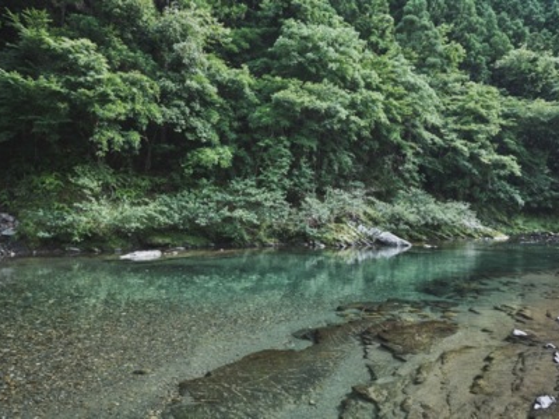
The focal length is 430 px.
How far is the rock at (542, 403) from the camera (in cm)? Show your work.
Endpoints: (534, 403), (555, 400)
Physical size ≈ 24.3 cm
Apparent size = sqrt((555 - 534)^2 + (403 - 400)^2) = 21 px
Distance = focal length * physical size / apparent size = 430 * 24.3 / 21 = 497.6 cm
